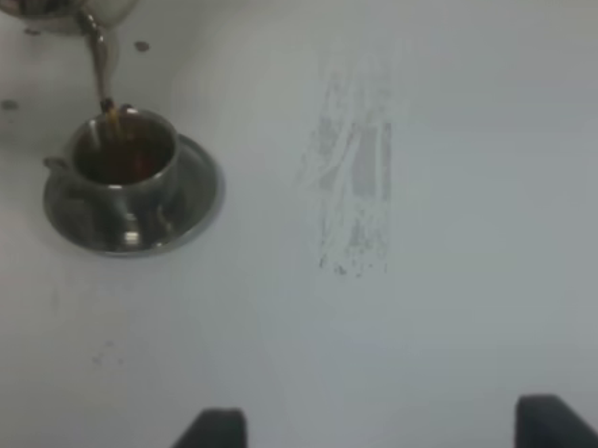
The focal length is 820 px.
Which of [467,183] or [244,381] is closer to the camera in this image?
[244,381]

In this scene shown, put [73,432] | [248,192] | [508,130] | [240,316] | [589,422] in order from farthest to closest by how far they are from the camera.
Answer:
[508,130]
[248,192]
[240,316]
[589,422]
[73,432]

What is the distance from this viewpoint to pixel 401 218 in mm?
479

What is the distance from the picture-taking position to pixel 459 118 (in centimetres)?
53.2

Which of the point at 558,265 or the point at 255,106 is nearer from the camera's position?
the point at 558,265

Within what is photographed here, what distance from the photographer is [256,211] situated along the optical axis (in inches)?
18.91

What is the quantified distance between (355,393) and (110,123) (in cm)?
19.9

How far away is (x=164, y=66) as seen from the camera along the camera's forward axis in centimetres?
55.7

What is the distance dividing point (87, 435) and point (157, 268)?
1.146 ft

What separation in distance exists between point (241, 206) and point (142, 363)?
0.368 feet

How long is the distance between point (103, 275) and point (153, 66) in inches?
6.67

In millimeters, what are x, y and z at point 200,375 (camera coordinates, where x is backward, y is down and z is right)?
(-414, 76, -49)

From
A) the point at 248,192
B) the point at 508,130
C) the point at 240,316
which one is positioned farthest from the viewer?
the point at 508,130

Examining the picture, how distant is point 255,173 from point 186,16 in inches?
6.17

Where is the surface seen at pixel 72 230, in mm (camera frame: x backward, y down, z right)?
(-460, 4, -123)

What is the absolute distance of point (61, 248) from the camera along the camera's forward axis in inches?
18.19

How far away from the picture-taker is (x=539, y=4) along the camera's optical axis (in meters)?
0.61

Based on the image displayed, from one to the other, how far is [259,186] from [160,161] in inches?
2.51

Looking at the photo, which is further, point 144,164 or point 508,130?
point 508,130

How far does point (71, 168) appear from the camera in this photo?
44.3cm

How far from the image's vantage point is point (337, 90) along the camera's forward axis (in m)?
0.55

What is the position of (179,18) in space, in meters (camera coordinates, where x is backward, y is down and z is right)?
(-0.589, -0.144, -0.084)

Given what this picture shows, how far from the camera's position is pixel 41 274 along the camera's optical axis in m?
0.45
